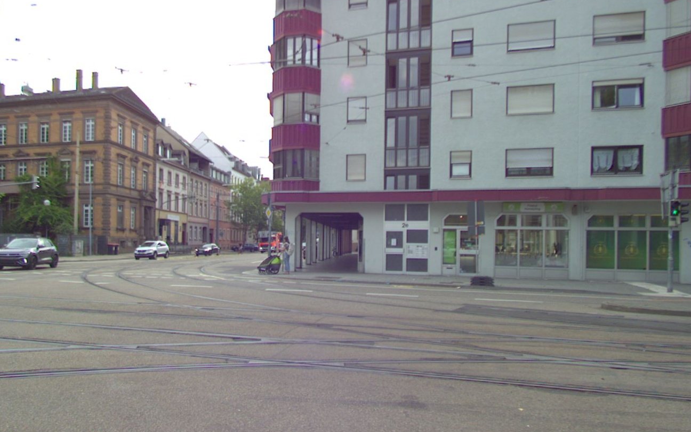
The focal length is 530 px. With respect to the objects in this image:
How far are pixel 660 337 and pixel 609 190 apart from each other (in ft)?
50.1

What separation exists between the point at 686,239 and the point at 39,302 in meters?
24.5

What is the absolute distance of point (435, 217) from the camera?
25736 millimetres

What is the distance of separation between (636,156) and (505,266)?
22.9 feet

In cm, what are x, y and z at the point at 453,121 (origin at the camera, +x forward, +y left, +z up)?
(2579, -491, 424)

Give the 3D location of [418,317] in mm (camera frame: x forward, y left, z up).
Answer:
(10707, -1404, -1947)

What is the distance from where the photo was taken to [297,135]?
2632 cm

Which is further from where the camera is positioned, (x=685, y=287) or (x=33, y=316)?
(x=685, y=287)

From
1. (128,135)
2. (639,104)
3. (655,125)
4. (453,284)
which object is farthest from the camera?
(128,135)

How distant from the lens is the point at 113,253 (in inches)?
1944

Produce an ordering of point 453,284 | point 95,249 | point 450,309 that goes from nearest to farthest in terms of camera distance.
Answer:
point 450,309, point 453,284, point 95,249

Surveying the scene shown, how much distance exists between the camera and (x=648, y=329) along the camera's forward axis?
10.4 m

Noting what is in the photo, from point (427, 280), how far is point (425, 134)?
30.5 ft

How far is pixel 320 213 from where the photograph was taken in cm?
2699

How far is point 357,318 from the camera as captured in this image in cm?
1015

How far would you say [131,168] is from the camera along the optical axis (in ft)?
181

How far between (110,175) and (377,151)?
34391 millimetres

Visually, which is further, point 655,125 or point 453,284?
point 655,125

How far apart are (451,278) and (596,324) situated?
13.0m

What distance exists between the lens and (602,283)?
23749 mm

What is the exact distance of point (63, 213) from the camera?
47.2 meters

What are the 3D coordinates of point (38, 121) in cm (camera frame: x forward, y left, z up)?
(5166, 3166, 954)

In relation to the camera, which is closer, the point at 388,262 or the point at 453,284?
the point at 453,284
